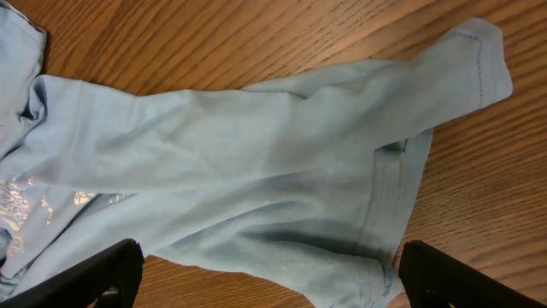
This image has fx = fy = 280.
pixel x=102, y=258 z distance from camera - 0.075 meters
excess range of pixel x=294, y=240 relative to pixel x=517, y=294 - 0.155 meters
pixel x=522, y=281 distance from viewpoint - 0.180 meters
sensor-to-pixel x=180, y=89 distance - 0.220 meters
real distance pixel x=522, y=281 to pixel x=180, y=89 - 0.275 meters
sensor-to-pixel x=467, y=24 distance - 0.140 meters
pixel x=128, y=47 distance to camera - 0.224 meters
